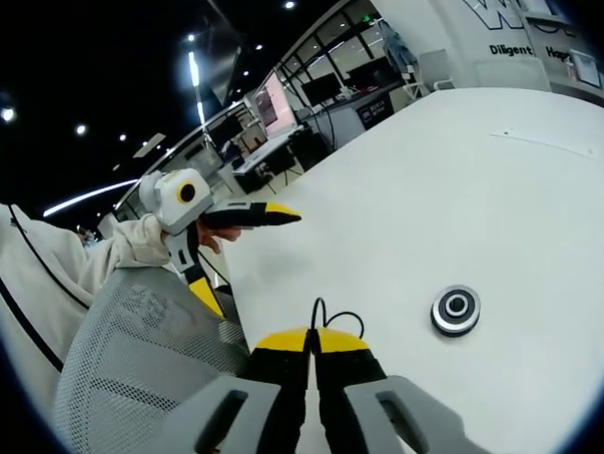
Along the camera's viewing axis, the point at (302, 147) is 259 centimeters out.
From the point at (302, 147) to the point at (451, 181) it is 252 centimeters.
The point at (451, 181) lies at roughly 26 centimeters from the camera.
The photo places the point at (274, 222) at a depth of 28 centimeters.
The segment joining the point at (180, 290) and the point at (228, 130) has a length of 376 centimeters.
Measured from the camera, the farther of the point at (180, 290) and the point at (228, 130) is the point at (228, 130).
The estimated depth of the point at (179, 92) from the camera is 292 centimeters.
